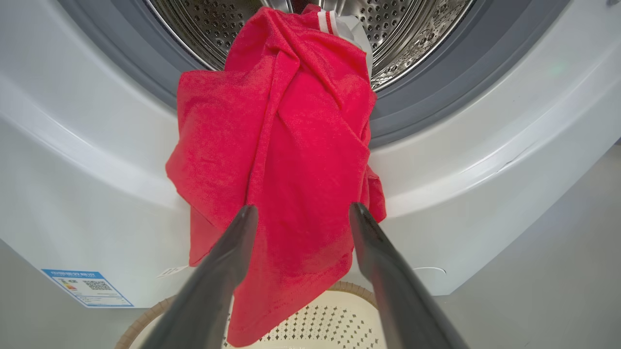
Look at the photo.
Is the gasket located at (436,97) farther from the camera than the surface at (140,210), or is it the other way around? the surface at (140,210)
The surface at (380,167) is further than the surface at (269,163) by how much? 0.051 m
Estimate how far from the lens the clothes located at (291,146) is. 0.155 m
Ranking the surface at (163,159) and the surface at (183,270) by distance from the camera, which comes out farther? the surface at (183,270)
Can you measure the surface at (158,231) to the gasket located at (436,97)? 0.256 m
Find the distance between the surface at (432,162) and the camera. 0.204 m
